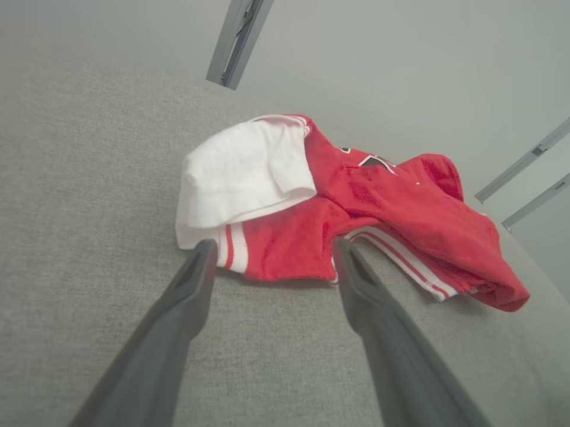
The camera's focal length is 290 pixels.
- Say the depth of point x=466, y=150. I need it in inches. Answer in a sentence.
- The distance between the lens and point x=466, y=150 is 36.5 in.
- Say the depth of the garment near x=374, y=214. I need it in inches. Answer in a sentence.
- The garment near x=374, y=214 sits 8.8 in from the camera.
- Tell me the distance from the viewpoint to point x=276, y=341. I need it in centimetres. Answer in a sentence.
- The z-distance from the camera to point x=276, y=341 is 15.8 cm.
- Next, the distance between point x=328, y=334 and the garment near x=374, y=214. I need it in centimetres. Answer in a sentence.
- The actual distance between point x=328, y=334 and the garment near x=374, y=214 is close to 9.7 cm.
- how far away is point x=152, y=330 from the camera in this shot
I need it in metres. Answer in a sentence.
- The camera sees point x=152, y=330 at a depth of 0.068 m.
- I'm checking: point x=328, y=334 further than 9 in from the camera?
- no
